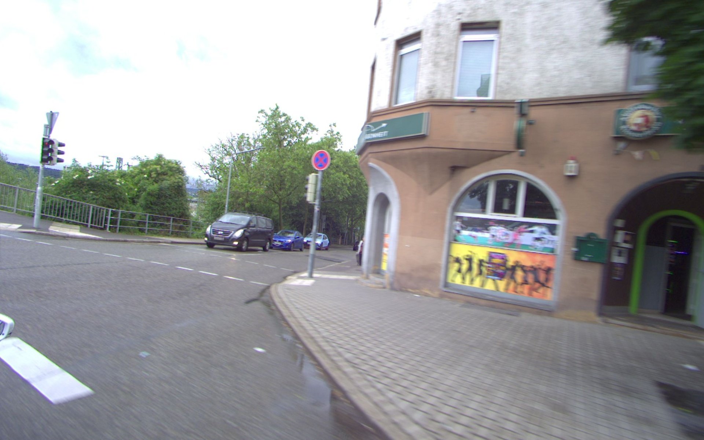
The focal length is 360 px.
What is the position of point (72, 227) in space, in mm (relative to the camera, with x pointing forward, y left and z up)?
(15293, 11871, 93)

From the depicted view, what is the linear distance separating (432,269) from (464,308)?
56.2 inches

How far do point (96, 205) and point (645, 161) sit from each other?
19.8 metres

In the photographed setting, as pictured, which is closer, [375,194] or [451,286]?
[451,286]

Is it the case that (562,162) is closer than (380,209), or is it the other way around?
(562,162)

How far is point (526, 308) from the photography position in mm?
7692

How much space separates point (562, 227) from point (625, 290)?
1.82m

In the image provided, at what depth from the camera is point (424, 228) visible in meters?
8.94

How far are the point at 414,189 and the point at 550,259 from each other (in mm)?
3392

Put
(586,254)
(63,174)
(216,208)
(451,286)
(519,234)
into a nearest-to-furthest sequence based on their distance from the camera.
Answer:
(586,254), (519,234), (451,286), (63,174), (216,208)

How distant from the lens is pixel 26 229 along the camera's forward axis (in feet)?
40.1

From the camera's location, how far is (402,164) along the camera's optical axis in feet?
30.2

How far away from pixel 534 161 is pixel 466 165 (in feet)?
4.59

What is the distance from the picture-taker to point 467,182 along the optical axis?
845cm

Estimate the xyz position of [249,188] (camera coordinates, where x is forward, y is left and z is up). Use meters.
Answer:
(24.73, 7.15, 2.73)

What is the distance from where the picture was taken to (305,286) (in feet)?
29.5

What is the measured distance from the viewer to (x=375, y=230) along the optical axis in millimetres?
10606

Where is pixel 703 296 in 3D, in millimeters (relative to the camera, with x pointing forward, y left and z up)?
(6891, -6673, -1217)

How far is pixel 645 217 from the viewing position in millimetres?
7452

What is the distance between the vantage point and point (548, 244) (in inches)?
305

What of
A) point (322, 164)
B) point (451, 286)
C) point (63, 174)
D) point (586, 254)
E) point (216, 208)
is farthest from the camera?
point (216, 208)

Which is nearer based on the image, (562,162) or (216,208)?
(562,162)

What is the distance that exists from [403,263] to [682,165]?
5.71 metres
